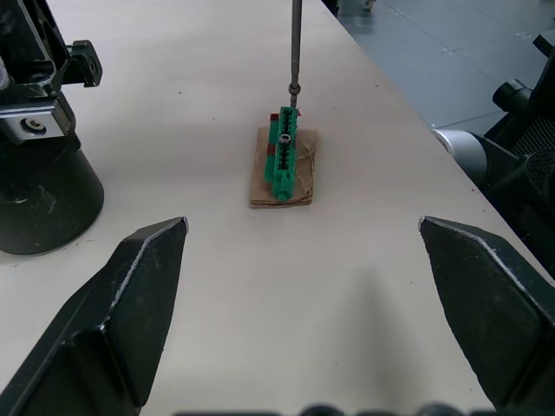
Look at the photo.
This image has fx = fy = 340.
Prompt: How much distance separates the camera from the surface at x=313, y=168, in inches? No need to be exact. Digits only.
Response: 6

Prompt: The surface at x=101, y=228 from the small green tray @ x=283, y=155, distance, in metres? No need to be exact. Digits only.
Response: 0.08

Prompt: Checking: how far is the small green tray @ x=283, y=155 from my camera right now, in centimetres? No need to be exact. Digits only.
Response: 14

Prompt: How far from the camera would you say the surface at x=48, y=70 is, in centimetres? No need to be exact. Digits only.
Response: 10

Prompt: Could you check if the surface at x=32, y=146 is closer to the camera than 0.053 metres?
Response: nope

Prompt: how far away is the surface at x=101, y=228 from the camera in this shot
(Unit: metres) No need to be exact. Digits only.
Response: 0.13

